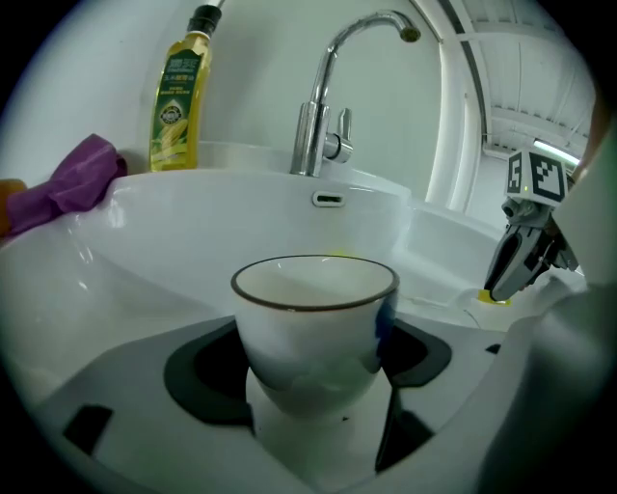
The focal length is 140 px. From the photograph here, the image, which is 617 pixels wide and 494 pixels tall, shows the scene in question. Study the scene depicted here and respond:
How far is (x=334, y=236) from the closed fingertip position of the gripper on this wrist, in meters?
0.108

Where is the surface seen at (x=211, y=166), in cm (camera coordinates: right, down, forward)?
(-12.7, -10.1, 15.4)

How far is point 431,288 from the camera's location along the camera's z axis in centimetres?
22.0

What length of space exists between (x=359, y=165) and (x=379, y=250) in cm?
38.0

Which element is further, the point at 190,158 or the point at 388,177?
the point at 388,177

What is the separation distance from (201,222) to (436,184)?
4.920 ft

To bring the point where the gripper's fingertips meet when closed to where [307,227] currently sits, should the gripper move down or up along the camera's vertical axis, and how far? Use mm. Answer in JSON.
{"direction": "up", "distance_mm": 73}

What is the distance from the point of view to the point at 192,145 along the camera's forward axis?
10.4 cm

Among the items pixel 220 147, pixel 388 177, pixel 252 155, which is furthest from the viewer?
pixel 388 177

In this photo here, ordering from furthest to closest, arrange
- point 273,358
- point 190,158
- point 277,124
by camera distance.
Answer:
point 277,124 → point 190,158 → point 273,358

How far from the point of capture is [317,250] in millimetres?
182

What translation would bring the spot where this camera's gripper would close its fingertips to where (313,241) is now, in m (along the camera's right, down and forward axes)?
(-0.004, -0.057, 0.066)

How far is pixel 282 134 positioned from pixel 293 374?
17.36 inches

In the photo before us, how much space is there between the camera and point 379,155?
0.527 metres

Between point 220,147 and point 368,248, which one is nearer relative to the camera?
point 220,147

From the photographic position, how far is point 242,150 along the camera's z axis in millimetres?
176

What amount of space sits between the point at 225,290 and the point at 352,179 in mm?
310

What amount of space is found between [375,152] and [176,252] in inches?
26.72

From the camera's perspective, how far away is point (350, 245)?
219mm

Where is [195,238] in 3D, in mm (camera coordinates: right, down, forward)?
(-94, -4, 101)

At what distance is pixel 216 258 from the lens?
115 mm

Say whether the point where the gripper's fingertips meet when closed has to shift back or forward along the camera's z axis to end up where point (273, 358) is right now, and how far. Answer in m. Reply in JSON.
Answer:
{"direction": "back", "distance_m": 0.056}

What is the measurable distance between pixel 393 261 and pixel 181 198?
361 mm

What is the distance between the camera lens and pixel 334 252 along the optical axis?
0.200 m

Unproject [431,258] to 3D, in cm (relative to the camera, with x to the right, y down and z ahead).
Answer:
(28.5, 3.3, 28.6)

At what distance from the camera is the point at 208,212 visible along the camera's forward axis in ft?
0.342
